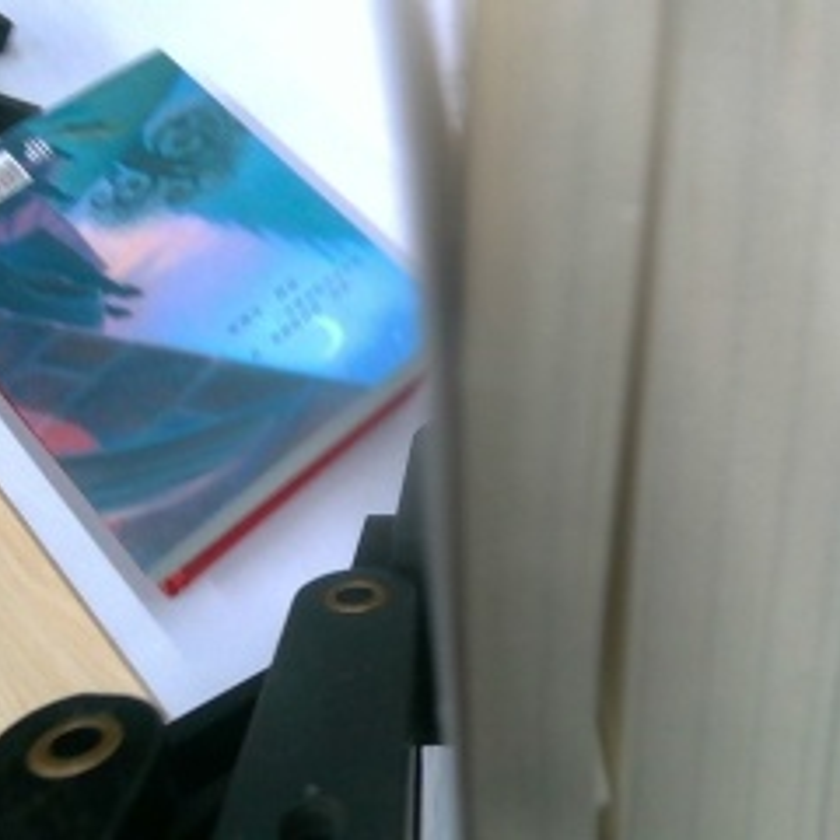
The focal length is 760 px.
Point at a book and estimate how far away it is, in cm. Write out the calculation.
Location: (176, 306)
Edge pixels: (14, 412), (312, 180)
Span in the image = sqrt((312 - 14)^2 + (412 - 180)^2) = 378 px
Physical span ≈ 17.2 cm
Distance from the camera = focal length * physical span / span in the image = 760 * 17.2 / 378 = 34.6 cm
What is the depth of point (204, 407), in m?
0.325
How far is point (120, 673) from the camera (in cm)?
33.4
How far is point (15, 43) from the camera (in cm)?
47.3
